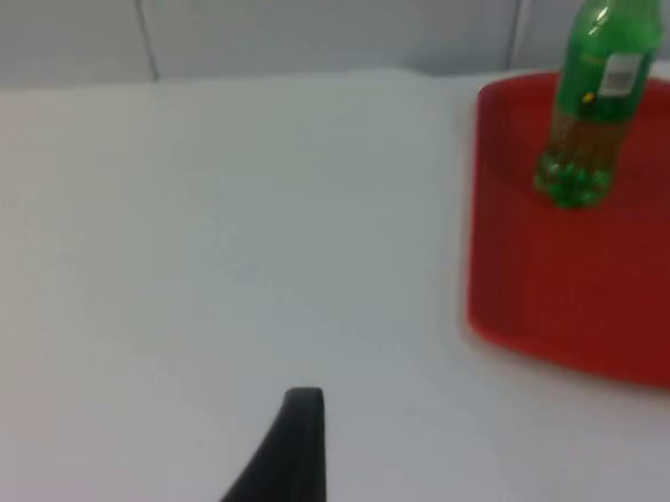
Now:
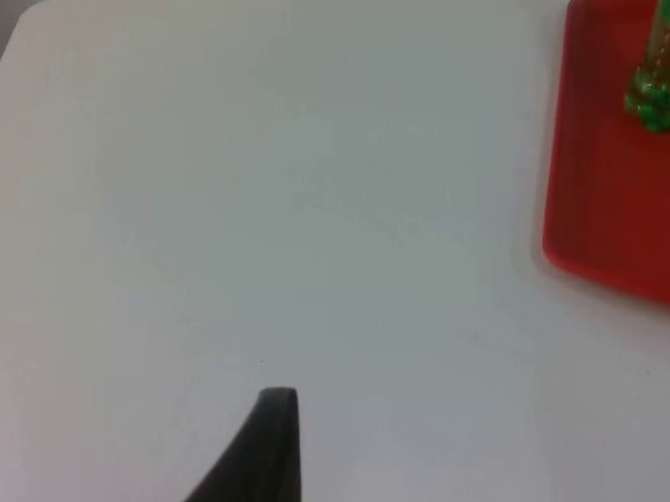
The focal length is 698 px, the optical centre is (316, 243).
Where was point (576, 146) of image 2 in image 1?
[493, 225]
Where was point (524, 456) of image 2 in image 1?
out of view
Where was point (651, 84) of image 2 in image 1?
[558, 166]
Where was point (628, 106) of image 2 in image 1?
[538, 186]
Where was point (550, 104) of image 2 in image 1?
[467, 186]
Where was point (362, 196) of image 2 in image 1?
[294, 278]
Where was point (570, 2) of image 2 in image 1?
[479, 93]
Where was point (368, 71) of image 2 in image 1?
[296, 158]
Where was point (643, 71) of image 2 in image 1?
[549, 154]
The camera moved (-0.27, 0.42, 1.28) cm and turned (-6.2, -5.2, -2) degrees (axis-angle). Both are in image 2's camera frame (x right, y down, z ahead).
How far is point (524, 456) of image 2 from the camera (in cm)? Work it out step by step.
Match in image 1: out of view, so can't triangulate
Estimated depth: about 40.3 cm
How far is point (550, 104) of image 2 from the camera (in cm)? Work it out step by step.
Match in image 1: (467, 186)
Lens distortion: small
With the camera's turn undone = (467, 186) rotated by (6.2, 5.2, 2) degrees = (541, 113)
Shift in x = 541 - 550 = -9 px, too small to triangulate
Estimated depth: about 59.8 cm
